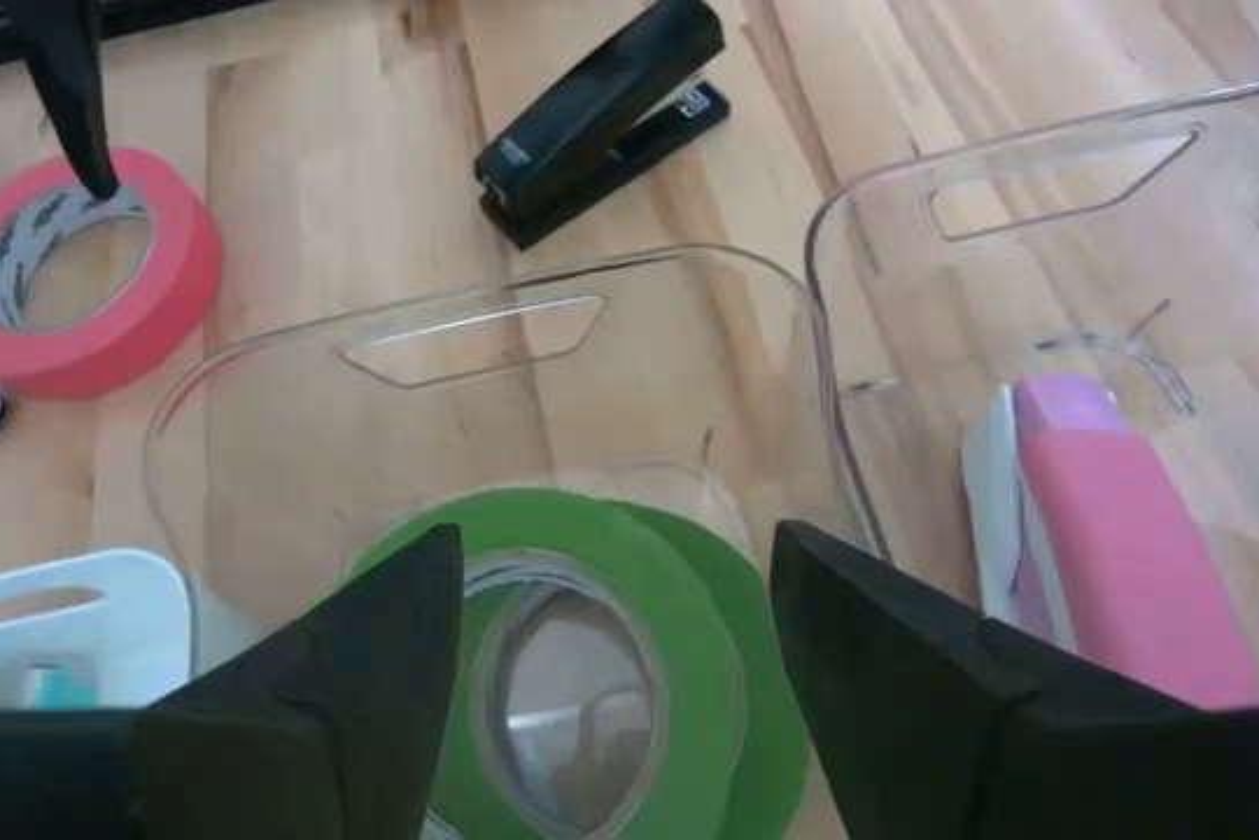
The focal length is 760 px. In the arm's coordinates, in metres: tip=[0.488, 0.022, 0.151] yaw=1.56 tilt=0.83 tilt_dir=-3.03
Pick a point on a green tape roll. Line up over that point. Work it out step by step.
Green tape roll: at (563, 635)
Spot straight below the gripper: (642, 694)
Gap right in the image ≈ -0.026 m
Gap up in the image ≈ 0.019 m
Image right, in the arm's axes = (cos(yaw), sin(yaw)) = (cos(1.56), sin(1.56)) = (0.011, 1.000)
Image up, in the arm's axes = (-sin(yaw), cos(yaw)) = (-1.000, 0.011)
Move = gap right × image right + gap up × image up = -0.026 × (0.011, 1.000) + 0.019 × (-1.000, 0.011) = (-0.019, -0.026) m
New position = tip + move = (0.488, 0.022) + (-0.019, -0.026) = (0.469, -0.004) m
Distance to move = √((-0.019)² + (-0.026)²) = 0.032 m
Lined up before moving (within 0.02 m)? 0.032 ≥ 0.02, so no
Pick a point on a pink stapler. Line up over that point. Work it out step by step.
Pink stapler: at (1117, 535)
Spot straight below the gripper: (642, 694)
Gap right in the image ≈ 0.128 m
Gap up in the image ≈ 0.030 m
Image right, in the arm's axes = (cos(yaw), sin(yaw)) = (cos(1.56), sin(1.56)) = (0.011, 1.000)
Image up, in the arm's axes = (-sin(yaw), cos(yaw)) = (-1.000, 0.011)
Move = gap right × image right + gap up × image up = 0.128 × (0.011, 1.000) + 0.030 × (-1.000, 0.011) = (-0.029, 0.128) m
New position = tip + move = (0.488, 0.022) + (-0.029, 0.128) = (0.459, 0.150) m
Distance to move = √((-0.029)² + 0.128²) = 0.131 m
Lined up before moving (within 0.02 m)? 0.131 ≥ 0.02, so no
